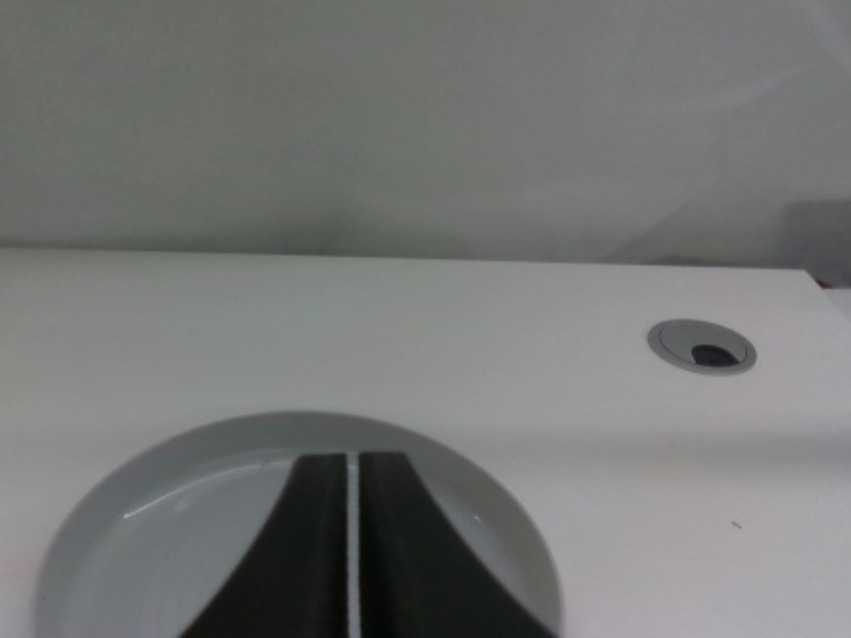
remaining stroke from the gripper tips to the grey bowl seen at (180, 543):
191 millimetres
wrist frame vert delta from the gripper's centerline to the grey bowl seen at (180, 543):
down: 142 millimetres
lateral correction for the small round port seen at (702, 343):
right: 208 millimetres
remaining end effector advance to the small round port seen at (702, 343):
370 millimetres
the grey bowl seen at (180, 543) lateral offset from jaws:
left: 61 millimetres
